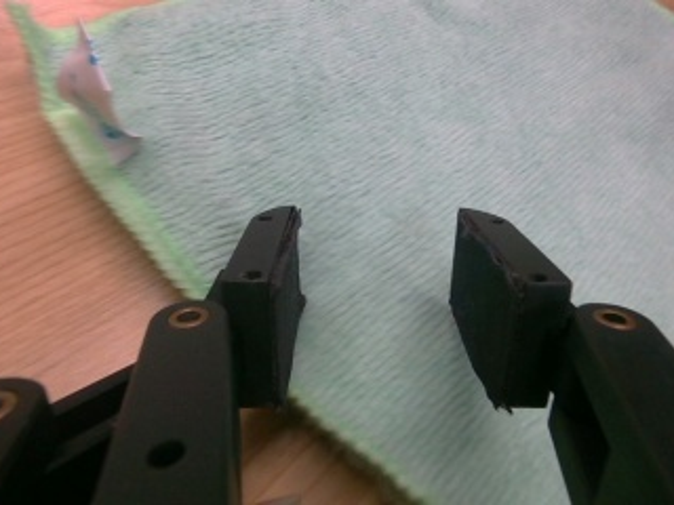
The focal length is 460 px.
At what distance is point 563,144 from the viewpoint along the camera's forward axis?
15.3 centimetres

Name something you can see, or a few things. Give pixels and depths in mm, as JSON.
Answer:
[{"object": "towel", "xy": [449, 137], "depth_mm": 138}]

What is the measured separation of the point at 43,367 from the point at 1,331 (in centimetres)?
1.2

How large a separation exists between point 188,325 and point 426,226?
66 mm

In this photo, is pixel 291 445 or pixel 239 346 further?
pixel 291 445

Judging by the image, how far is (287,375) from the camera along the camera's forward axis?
0.084 meters

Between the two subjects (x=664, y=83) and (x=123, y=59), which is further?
(x=664, y=83)

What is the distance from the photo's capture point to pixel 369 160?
0.124 m

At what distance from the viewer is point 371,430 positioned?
0.089m

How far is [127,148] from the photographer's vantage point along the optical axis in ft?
0.347

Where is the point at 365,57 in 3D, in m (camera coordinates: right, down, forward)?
(0.009, -0.064, 0.149)

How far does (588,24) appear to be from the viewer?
192 mm

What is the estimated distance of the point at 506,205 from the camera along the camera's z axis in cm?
12.9

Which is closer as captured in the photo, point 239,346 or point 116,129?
point 239,346

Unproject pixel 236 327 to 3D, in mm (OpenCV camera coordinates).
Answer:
(-16, 12, 74)

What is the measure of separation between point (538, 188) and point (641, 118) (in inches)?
2.82

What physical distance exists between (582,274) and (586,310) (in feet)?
0.188

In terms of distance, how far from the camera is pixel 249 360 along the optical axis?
7.6 centimetres
